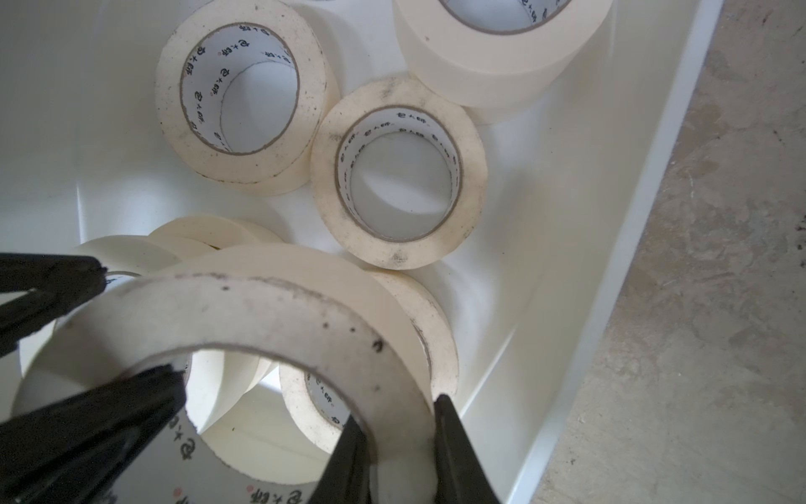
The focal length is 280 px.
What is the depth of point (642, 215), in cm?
12.1
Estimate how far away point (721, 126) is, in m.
0.21
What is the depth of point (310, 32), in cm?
18.1
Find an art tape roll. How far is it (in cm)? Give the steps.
Location: (393, 106)
Edge pixels: (320, 128), (475, 222)
Size in the image = √((475 - 320)² + (222 - 128)²) = 181 px
Actual size ≈ 11.3 cm
Depth = focal length · actual size / size in the image = 280 · 11.3 / 181 = 17.5 cm
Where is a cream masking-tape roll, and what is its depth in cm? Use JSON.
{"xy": [488, 60], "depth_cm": 14.1}
